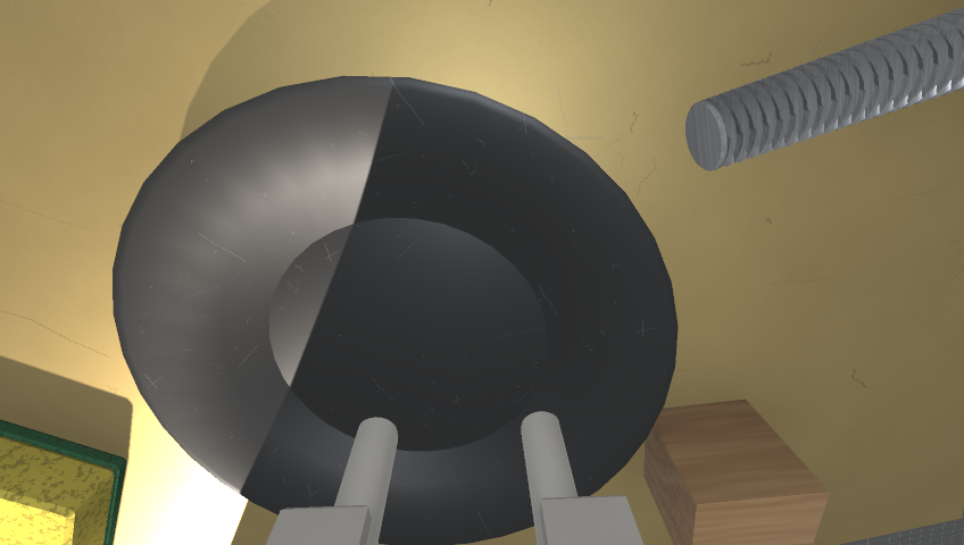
1. Relative move from jaws to the bolt?
Right by 9.3 centimeters; up by 11.1 centimeters; forward by 0.5 centimeters
2. How should I move — left/right, up/down — so the gripper aims at the plate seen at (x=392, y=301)?
Left by 2.6 centimeters; up by 3.5 centimeters
3. In the picture from the camera on the wrist, what's the up/down difference between the sponge seen at (x=56, y=489) and the gripper's direction line?
Down by 5.0 centimeters
4. Closer to the TCP: point (x=877, y=7) or the block seen at (x=730, y=478)?
The block seen at (x=730, y=478)
5. So is the sponge seen at (x=56, y=489) left of the fingers, or right of them?
Left
6. Point (x=107, y=142) sideways from the fingers: how far?
Left by 11.9 centimeters
